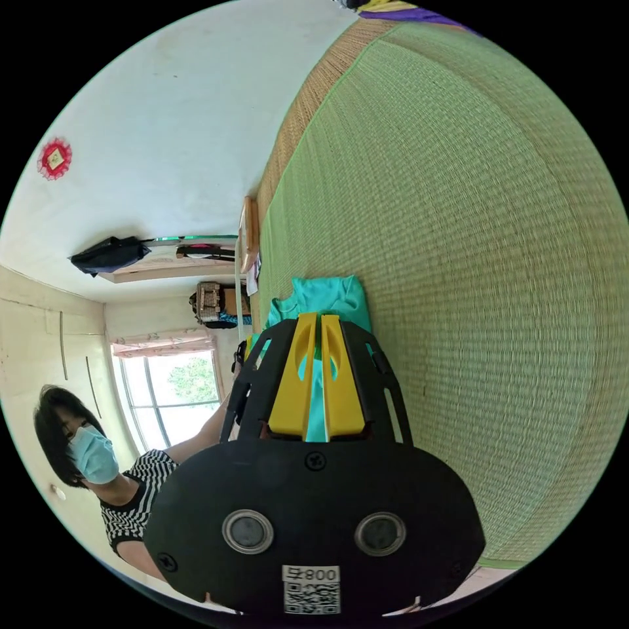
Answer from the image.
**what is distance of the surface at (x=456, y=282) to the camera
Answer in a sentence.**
The estimated depth of the surface at (x=456, y=282) from the camera is 13.5 centimeters.

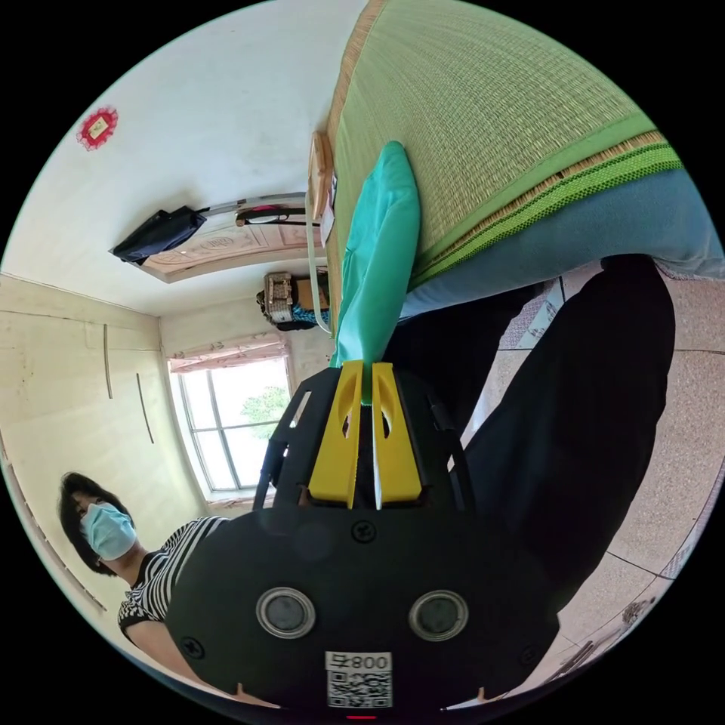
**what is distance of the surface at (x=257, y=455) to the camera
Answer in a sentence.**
The estimated depth of the surface at (x=257, y=455) from the camera is 342.2 centimeters.

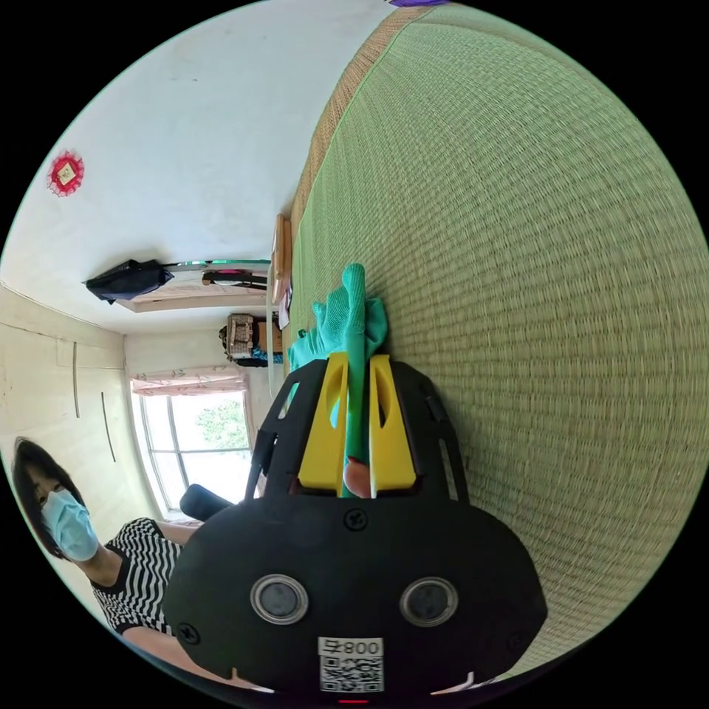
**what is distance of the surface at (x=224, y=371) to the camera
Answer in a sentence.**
The estimated depth of the surface at (x=224, y=371) from the camera is 290.8 centimeters.

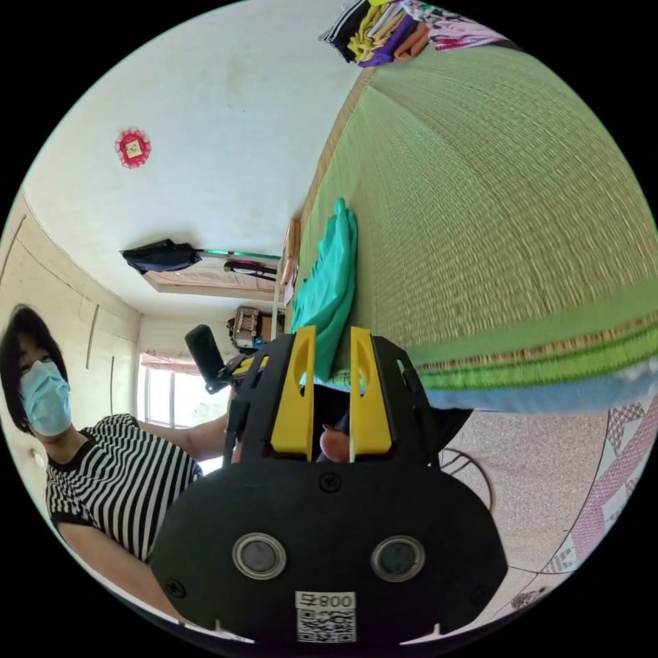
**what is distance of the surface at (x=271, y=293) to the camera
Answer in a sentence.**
The estimated depth of the surface at (x=271, y=293) from the camera is 264.0 centimeters.

